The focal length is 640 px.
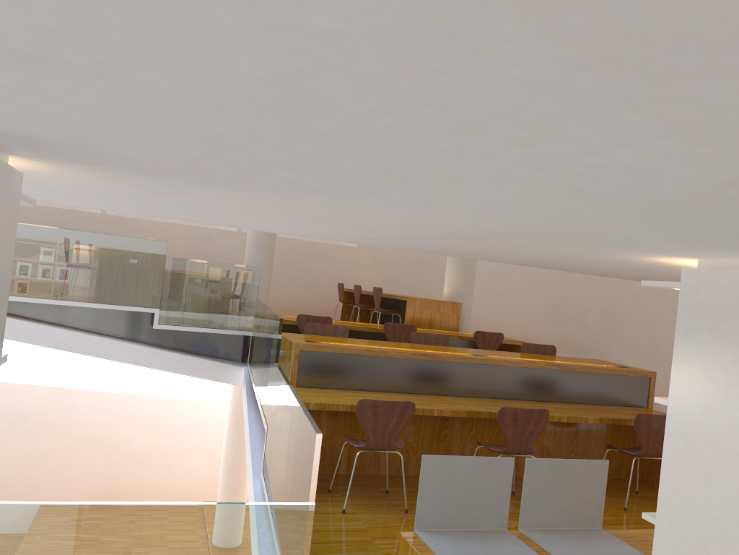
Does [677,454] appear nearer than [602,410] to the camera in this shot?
Yes

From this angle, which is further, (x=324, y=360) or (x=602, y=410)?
(x=602, y=410)

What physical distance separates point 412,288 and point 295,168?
11.2 meters

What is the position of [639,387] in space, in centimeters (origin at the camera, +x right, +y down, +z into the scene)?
(231, 94, 548)

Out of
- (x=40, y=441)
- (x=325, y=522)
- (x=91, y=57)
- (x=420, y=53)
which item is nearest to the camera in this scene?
(x=420, y=53)

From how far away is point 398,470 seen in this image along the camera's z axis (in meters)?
4.77

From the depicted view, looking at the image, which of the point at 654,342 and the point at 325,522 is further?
the point at 654,342

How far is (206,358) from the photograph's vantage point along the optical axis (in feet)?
24.5

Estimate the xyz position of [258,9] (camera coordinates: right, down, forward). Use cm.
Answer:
(-7, -18, 43)

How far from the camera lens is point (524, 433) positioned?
13.9 feet

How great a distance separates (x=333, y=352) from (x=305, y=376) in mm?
259

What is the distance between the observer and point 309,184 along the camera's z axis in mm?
1183

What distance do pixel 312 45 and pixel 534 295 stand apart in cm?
992

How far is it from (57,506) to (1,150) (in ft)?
5.10

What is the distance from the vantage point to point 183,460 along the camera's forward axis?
10932 mm

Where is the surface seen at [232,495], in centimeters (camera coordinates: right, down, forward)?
(-200, 316, 931)

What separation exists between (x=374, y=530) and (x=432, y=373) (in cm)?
151

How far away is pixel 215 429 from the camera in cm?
1108

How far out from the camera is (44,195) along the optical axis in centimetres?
206

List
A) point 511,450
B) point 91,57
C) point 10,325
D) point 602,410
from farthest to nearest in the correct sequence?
1. point 10,325
2. point 602,410
3. point 511,450
4. point 91,57

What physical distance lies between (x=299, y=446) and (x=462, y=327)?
615 centimetres

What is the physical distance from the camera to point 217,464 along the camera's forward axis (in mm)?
11101

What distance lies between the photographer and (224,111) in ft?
2.33
